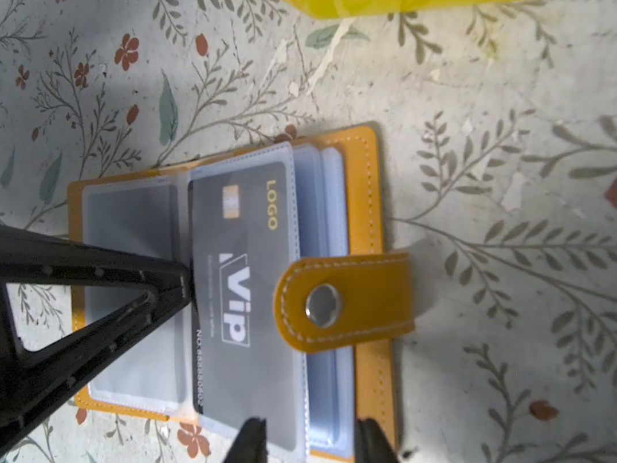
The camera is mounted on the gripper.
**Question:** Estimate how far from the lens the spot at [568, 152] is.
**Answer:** 0.104 metres, roughly.

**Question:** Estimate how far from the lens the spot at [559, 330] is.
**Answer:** 0.106 metres, roughly.

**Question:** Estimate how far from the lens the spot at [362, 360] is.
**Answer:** 0.126 metres, roughly.

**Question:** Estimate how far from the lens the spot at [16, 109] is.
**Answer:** 0.232 metres, roughly.

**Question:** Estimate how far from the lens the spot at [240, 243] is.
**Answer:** 0.137 metres, roughly.

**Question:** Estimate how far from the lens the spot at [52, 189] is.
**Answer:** 0.216 metres, roughly.

